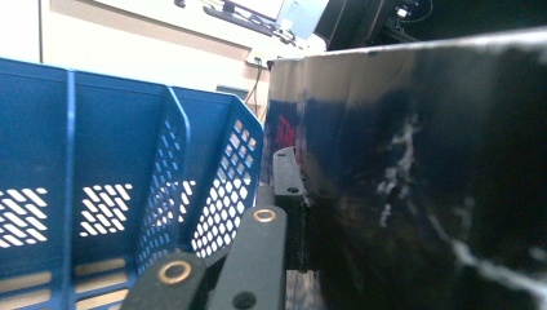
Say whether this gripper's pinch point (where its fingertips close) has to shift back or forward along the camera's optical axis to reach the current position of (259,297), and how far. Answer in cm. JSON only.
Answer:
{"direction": "back", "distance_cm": 6.4}

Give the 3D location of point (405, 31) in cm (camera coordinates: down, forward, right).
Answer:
(-63.7, 143.3, 67.8)

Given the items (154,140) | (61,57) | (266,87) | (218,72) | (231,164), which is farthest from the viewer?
(266,87)

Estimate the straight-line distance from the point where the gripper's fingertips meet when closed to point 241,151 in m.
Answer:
0.225

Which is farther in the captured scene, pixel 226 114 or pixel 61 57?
pixel 61 57

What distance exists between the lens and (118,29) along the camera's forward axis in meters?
1.248

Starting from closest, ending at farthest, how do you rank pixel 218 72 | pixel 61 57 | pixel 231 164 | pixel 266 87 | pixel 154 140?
pixel 154 140 → pixel 231 164 → pixel 61 57 → pixel 218 72 → pixel 266 87

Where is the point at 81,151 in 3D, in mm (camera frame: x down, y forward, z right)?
(-4, 283, -196)

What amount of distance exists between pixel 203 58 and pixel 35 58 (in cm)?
71.4

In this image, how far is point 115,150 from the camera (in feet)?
0.987

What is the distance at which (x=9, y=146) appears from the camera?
249 millimetres

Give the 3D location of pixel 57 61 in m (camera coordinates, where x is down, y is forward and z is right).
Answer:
(-0.414, 1.226, -0.958)

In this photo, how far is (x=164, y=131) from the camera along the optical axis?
0.292m

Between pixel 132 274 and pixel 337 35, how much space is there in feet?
4.913

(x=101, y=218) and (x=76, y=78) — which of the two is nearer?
(x=76, y=78)

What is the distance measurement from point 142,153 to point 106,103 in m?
0.070

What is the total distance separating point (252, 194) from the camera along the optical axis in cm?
31.0

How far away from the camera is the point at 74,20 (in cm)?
116.1

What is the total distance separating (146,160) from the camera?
0.326 metres

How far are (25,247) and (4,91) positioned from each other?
0.195 metres

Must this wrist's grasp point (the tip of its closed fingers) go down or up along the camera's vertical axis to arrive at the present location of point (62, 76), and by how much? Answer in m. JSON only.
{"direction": "up", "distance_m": 0.074}

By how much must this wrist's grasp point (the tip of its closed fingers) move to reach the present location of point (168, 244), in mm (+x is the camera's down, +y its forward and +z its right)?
(83, 167, -116)

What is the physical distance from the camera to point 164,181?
0.291 m

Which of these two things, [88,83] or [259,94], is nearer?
[88,83]

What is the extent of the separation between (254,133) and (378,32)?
1469 mm

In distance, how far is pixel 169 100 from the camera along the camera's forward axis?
0.277m

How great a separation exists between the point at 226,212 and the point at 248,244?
0.996 feet
